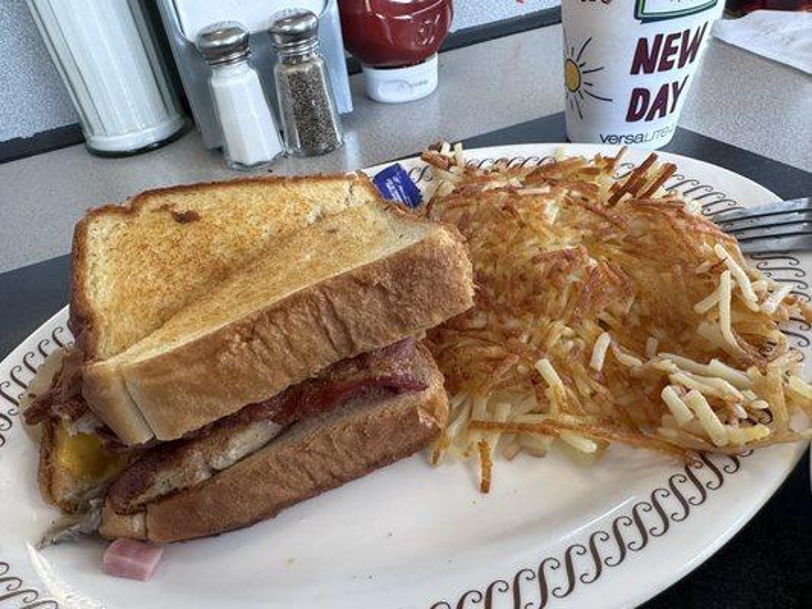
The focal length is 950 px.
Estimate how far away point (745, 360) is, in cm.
30.4
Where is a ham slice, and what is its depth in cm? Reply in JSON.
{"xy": [131, 559], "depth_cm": 29.3}
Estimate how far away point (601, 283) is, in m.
0.329
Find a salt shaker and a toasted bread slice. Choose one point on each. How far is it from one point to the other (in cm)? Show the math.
Salt shaker: pixel (238, 98), depth: about 50.5 cm
Toasted bread slice: pixel (285, 322), depth: about 29.6 cm
Offset across the image: about 12.6 cm
Depth offset = 50.5 - 29.6 = 20.9 cm
Total distance = sqrt(offset across the image^2 + depth offset^2) = sqrt(12.6^2 + 20.9^2) = 24.4 cm
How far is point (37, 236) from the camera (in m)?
0.509
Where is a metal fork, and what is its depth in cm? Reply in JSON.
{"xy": [771, 226], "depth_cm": 34.3}
